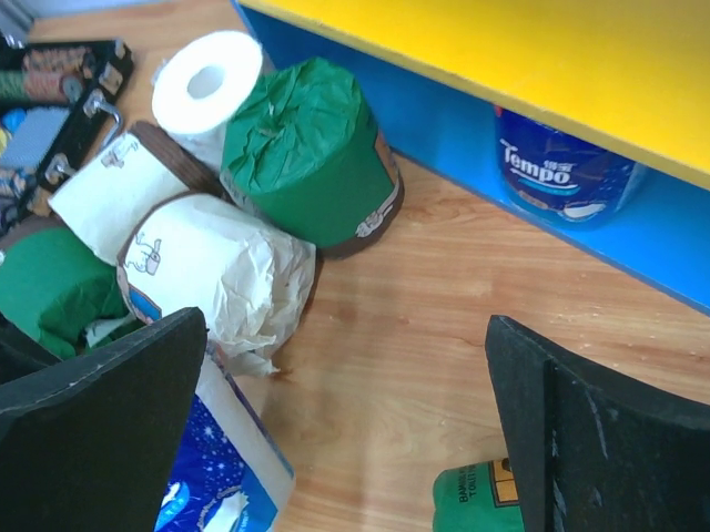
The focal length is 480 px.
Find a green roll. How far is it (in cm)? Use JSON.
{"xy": [310, 165], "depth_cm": 32.7}
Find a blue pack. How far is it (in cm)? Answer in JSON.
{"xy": [574, 182], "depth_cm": 30.9}
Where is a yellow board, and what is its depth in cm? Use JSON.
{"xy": [691, 83], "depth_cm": 24.4}
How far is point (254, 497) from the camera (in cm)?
27.5
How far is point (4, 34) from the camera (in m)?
0.685
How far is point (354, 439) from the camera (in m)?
0.362
